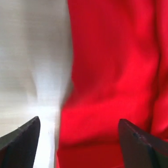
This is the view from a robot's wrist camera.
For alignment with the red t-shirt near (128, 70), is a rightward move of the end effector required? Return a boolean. True
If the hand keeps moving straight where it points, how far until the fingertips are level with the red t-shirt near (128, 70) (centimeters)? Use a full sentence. The forward offset of the red t-shirt near (128, 70) from the gripper's fingertips along the approach axis is 3.7 centimeters.
